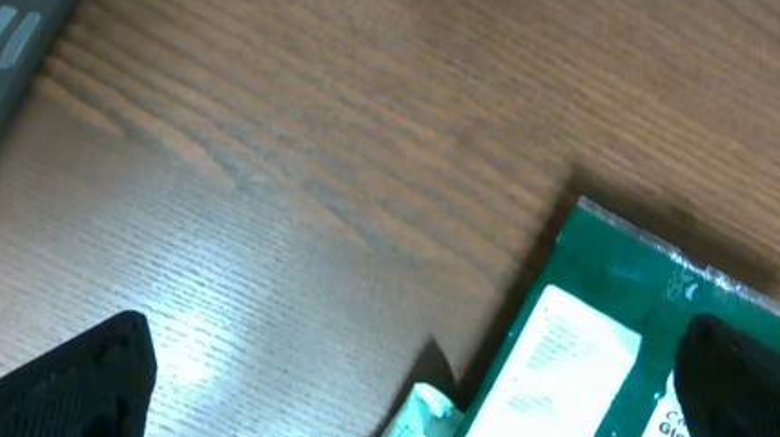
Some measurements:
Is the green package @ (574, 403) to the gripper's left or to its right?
right

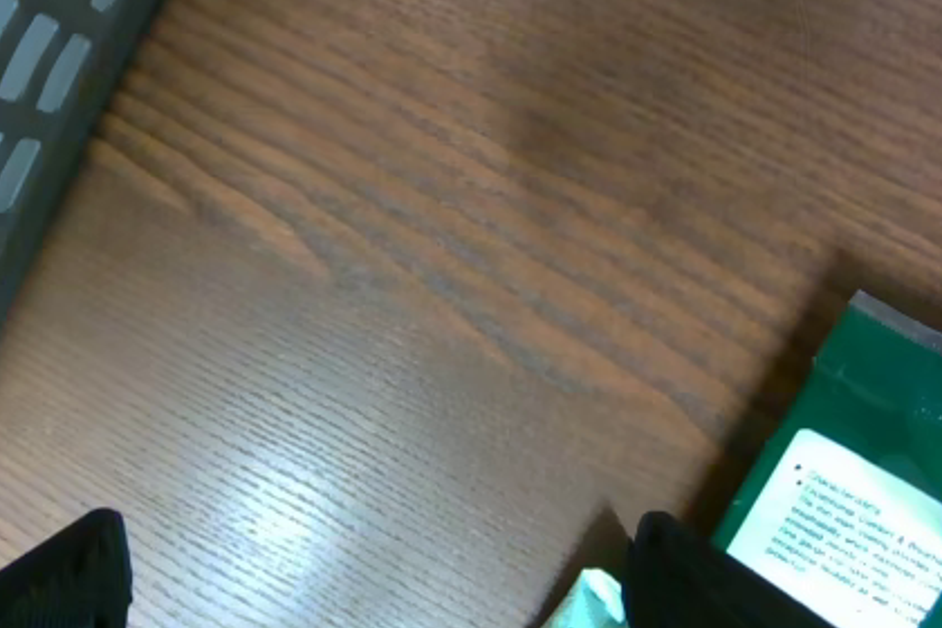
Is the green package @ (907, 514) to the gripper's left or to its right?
right

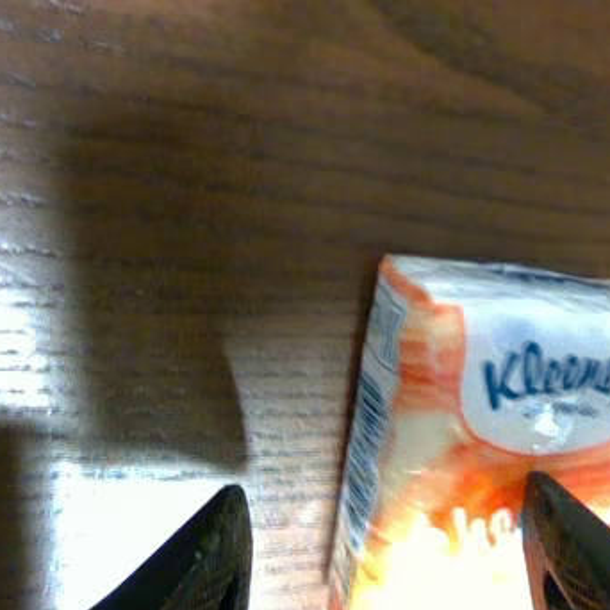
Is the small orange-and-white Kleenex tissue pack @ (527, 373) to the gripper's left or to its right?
right

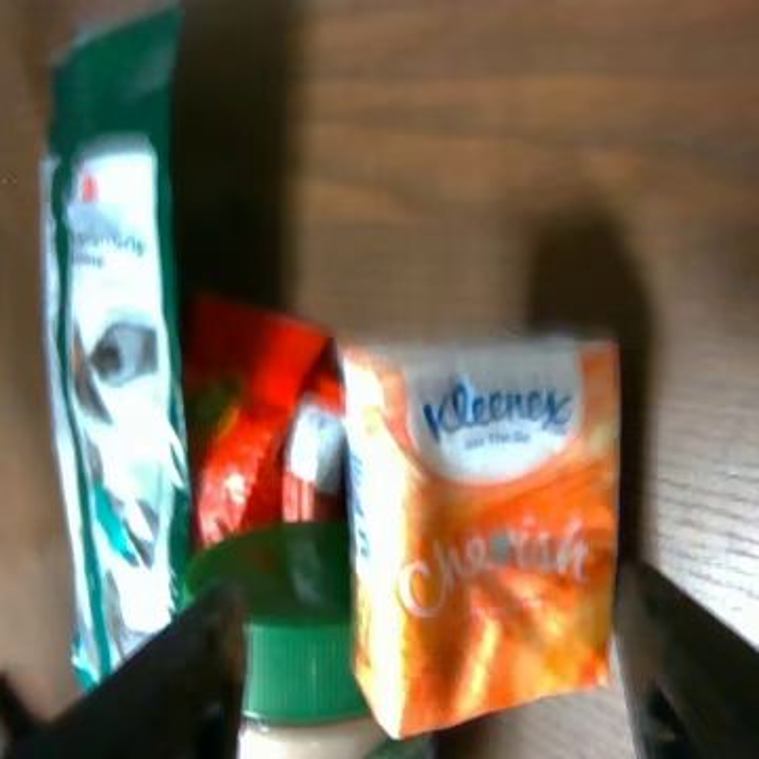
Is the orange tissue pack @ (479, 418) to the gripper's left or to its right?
right

